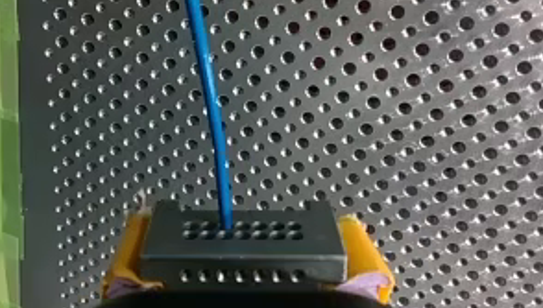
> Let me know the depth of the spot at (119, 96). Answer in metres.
0.401
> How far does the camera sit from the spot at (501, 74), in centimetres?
35.0
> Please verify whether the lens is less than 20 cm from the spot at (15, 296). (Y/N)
N
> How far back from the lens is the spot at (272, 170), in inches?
16.2
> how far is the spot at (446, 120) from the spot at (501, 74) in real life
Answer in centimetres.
4.3
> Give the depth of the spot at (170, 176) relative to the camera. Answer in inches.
16.8
